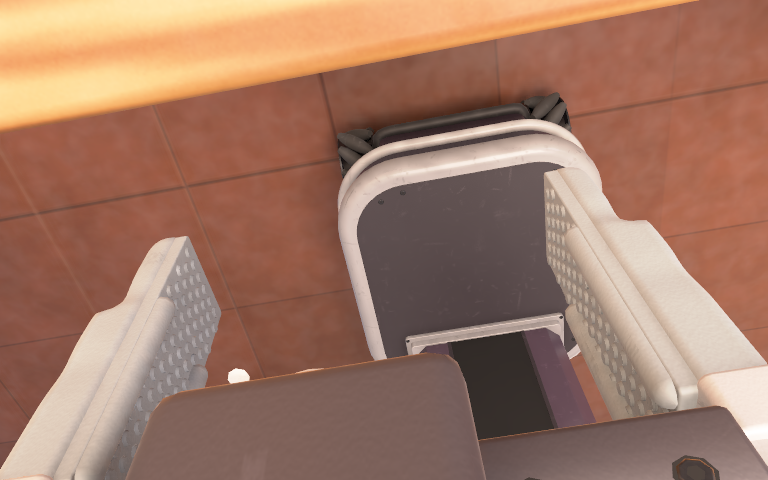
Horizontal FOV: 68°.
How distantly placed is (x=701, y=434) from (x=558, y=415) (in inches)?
31.13

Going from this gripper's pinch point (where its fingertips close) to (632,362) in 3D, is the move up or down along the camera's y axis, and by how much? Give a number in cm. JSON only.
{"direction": "down", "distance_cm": 1.8}

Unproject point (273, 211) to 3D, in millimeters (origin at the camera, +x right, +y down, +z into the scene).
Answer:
(-216, -56, 1117)

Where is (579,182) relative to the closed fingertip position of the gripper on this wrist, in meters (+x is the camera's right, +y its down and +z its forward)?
(0.051, -0.016, -0.020)

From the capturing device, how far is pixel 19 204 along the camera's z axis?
109.2 cm

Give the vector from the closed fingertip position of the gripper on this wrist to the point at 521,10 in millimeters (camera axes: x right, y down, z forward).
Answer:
(63, -101, 89)

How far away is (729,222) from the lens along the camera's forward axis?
3.814ft

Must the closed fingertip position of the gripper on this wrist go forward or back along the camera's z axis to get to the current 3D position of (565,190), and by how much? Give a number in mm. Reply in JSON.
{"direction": "back", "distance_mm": 21}

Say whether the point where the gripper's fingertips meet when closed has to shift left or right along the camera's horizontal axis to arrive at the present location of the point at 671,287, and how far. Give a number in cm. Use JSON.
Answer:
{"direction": "right", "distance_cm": 5.5}

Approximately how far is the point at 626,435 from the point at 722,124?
1169mm

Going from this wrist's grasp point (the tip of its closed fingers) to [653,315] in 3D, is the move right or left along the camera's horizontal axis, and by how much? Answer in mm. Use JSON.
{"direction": "right", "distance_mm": 50}

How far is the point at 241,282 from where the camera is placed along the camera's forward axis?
120.5 centimetres

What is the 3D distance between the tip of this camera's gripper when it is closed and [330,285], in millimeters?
1068

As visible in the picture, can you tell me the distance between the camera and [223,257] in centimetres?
117.0

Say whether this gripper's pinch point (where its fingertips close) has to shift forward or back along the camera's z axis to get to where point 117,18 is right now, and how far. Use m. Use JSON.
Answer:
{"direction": "forward", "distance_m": 0.086}

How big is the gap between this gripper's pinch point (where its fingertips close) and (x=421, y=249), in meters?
0.72

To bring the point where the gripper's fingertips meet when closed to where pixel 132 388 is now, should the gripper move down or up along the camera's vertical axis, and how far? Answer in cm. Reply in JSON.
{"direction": "down", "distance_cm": 2.7}

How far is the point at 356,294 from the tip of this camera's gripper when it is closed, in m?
0.78

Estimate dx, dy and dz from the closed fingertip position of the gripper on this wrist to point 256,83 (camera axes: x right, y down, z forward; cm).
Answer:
(-5.6, -7.5, 10.8)

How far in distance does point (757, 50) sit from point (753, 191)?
0.29 meters
